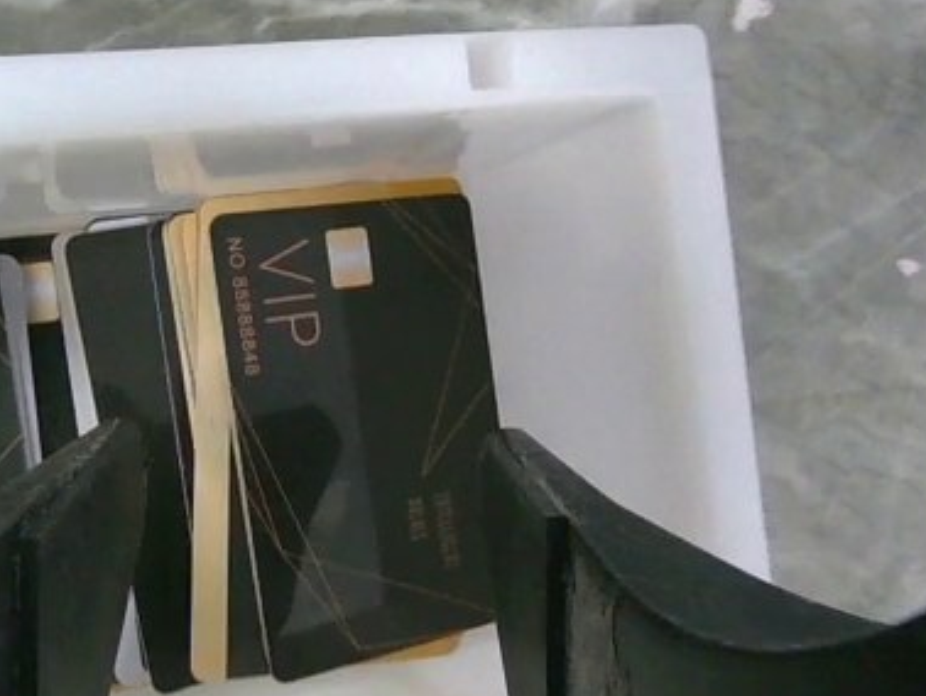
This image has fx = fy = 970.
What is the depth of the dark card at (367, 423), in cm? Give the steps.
Real size ≈ 5.0 cm
Edges: (238, 443), (492, 404)
Size in the image = √((492 − 238)² + (443 − 404)²) = 257 px
Distance from the camera = focal length × real size / size in the image = 970 × 5.0 / 257 = 18.9 cm
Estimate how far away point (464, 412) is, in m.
0.187
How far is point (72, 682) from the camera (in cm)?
11.0
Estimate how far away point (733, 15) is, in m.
0.214
